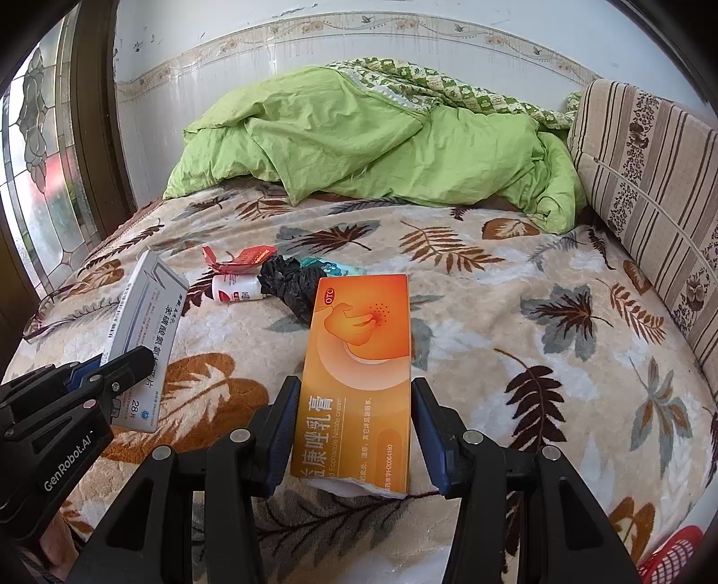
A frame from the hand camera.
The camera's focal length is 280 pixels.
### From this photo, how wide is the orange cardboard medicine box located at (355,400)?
around 44 mm

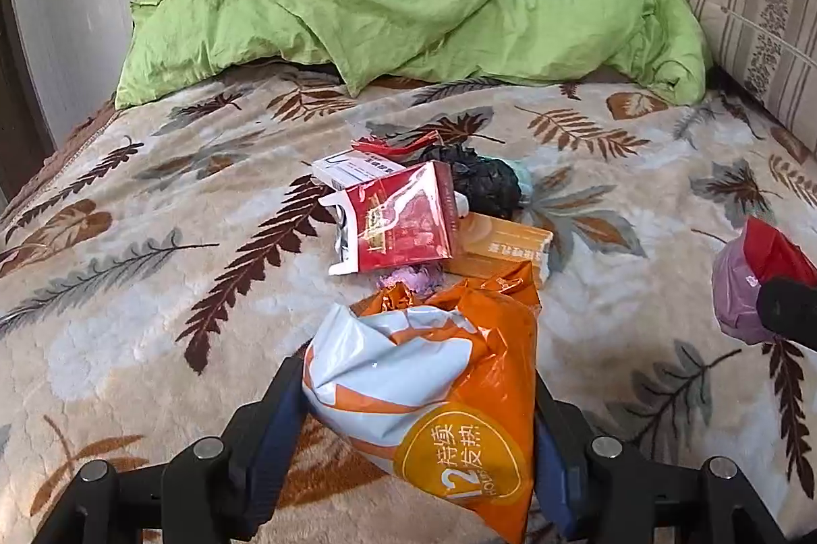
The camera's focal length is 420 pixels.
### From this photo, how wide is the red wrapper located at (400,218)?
around 53 mm

